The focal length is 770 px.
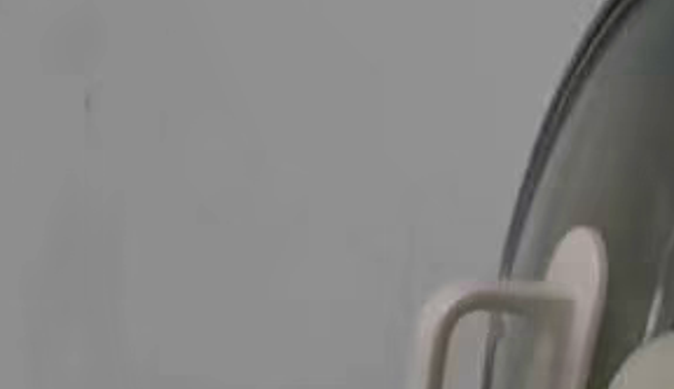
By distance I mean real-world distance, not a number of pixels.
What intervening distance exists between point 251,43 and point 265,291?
158mm

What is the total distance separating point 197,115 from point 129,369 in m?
0.17

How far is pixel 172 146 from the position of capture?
0.49m

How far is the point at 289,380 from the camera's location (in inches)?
19.25

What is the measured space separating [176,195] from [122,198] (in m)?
0.03

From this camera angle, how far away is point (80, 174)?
48.5 centimetres

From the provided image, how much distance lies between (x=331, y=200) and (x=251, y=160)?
0.06 metres

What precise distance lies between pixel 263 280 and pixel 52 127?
0.16 metres

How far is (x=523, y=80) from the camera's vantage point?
0.52 meters

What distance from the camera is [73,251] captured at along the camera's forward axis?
1.575ft

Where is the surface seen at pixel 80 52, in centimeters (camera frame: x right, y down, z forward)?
(-16.1, -8.7, 49.3)

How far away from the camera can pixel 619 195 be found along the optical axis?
0.30 metres

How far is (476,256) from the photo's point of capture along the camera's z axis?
0.51m

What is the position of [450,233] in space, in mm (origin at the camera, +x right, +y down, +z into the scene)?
(73, 26, 507)

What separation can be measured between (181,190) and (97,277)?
0.08 metres

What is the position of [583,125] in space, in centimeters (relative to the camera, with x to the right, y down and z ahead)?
(9.3, -2.5, 30.2)

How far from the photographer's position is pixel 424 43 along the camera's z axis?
51.7 cm

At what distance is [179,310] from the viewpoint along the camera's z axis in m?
0.48
